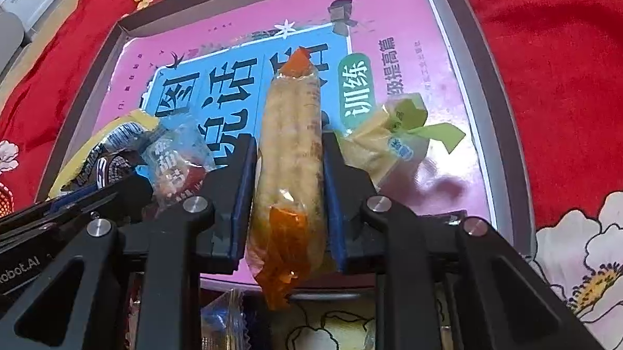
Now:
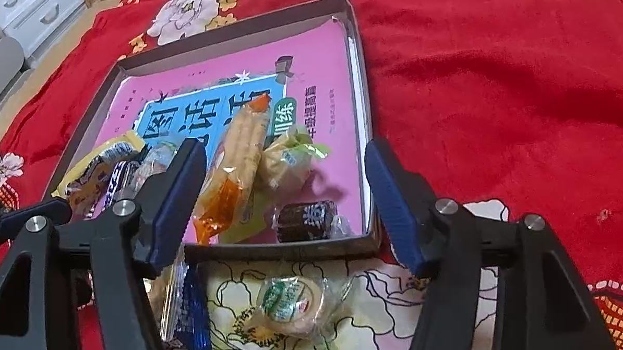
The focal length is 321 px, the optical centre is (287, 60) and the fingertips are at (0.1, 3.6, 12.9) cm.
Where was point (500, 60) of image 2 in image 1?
[615, 10]
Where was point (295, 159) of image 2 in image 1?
[411, 149]
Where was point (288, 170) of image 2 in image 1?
[396, 165]
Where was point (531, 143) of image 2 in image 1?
out of view
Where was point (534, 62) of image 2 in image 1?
out of view
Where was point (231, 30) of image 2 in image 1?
out of view
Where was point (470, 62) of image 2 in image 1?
[584, 10]
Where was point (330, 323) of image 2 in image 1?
out of view
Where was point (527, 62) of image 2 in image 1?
out of view
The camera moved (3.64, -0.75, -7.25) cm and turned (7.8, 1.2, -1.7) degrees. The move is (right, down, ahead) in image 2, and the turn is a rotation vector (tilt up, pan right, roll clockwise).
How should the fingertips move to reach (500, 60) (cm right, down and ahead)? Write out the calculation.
In image 1: (615, 10)
Lens distortion: too large to triangulate
Estimated depth: about 18.6 cm
Right of the camera: about 14.7 cm
Down from the camera: about 0.0 cm
Offset = (right, down, depth) - fingertips = (14.7, 0.0, 18.6) - (0.1, 3.6, 12.9) = (14.6, -3.6, 5.7) cm
Would the fingertips close on that exact spot? no
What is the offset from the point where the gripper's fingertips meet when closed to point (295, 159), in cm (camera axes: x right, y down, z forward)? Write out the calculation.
In image 1: (411, 149)
Lens distortion: large, but it mostly cancels out here
With the camera's turn undone = (411, 149) rotated by (-7.8, -1.2, 1.7) degrees = (406, 201)
Shift in x = 406 - 295 = 111 px
Pixels from centre = 406 - 287 = 119 px
Depth = (focal length * move right - pixels from centre * move ahead) / shift = (321 * 3.64 - 119 * (-7.25)) / 111 = (1168.44 - (-862.75)) / 111 = 2031.19 / 111 = 18.3 cm
Right of the camera: about 0.5 cm
Down from the camera: about 5.8 cm
Offset = (right, down, depth) - fingertips = (0.5, 5.8, 18.3) - (0.1, 3.6, 12.9) = (0.4, 2.2, 5.4) cm
Would the fingertips close on that exact spot? no
